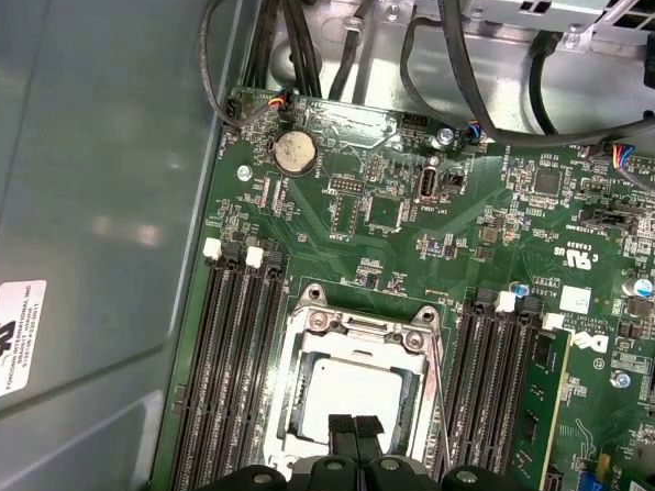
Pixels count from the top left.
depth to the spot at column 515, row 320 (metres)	0.199
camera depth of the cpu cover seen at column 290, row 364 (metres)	0.211
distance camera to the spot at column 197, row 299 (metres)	0.218
